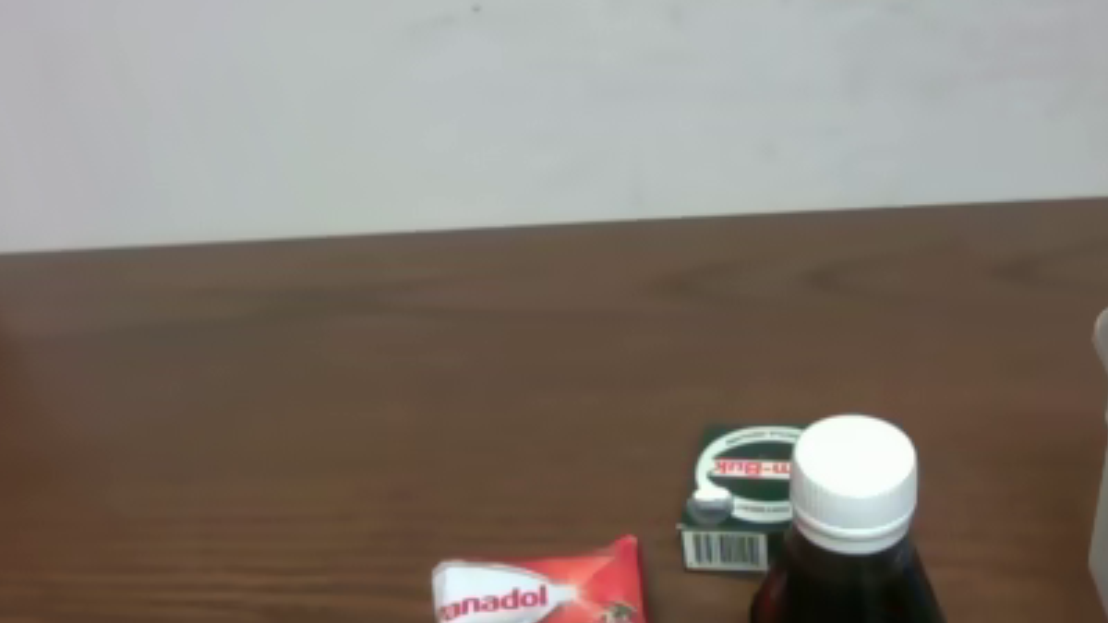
the white cap at pixel 851,452 width, estimated (cm): 2.9
the white cap at pixel 851,452 range from camera (cm): 21.4
